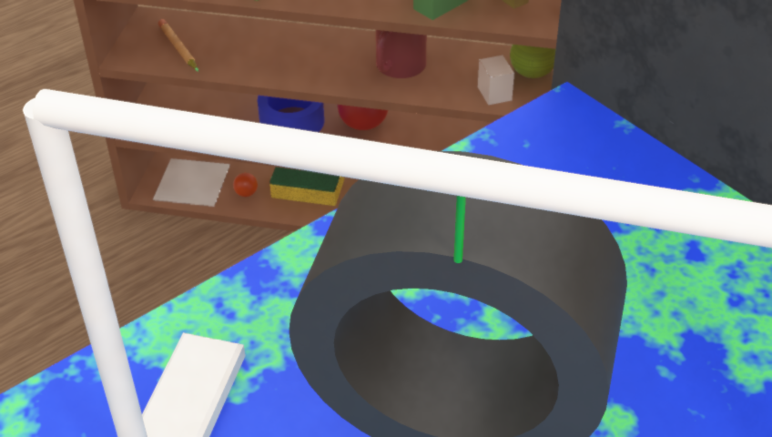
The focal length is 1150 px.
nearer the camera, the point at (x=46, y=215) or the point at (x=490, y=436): the point at (x=490, y=436)
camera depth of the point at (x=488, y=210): 35.6 cm
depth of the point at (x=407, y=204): 36.2 cm
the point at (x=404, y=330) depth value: 43.0 cm
